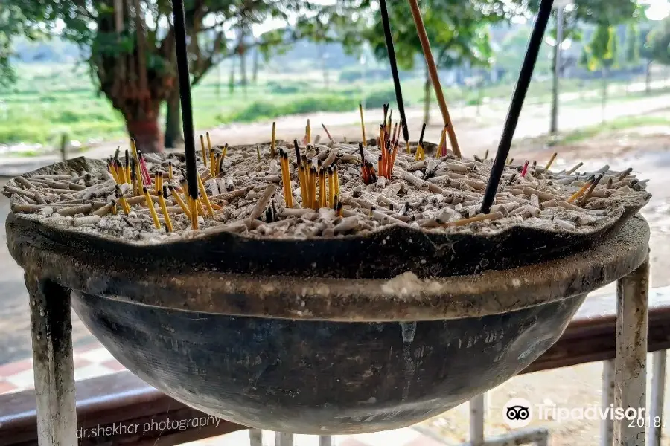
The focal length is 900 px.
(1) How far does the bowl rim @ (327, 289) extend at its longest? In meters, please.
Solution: I make the bowl rim @ (327, 289) about 0.417 meters.
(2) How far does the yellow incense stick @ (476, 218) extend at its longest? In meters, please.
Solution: I make the yellow incense stick @ (476, 218) about 0.041 meters.
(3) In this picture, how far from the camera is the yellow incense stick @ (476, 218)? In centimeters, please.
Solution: Looks like 64.1 centimeters.
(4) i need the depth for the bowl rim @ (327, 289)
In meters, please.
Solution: 0.593 meters, roughly.
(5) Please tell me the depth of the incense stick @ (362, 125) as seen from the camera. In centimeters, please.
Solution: 97.3 centimeters or so.
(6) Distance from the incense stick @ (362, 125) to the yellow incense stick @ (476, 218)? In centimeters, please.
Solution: Around 35.4 centimeters.
